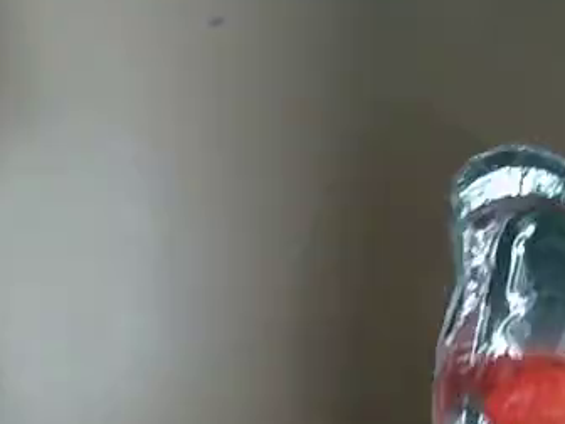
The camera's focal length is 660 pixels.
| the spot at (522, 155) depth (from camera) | 236 millimeters |
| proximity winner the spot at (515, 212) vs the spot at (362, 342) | the spot at (515, 212) |
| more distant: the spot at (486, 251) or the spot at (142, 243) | the spot at (142, 243) |
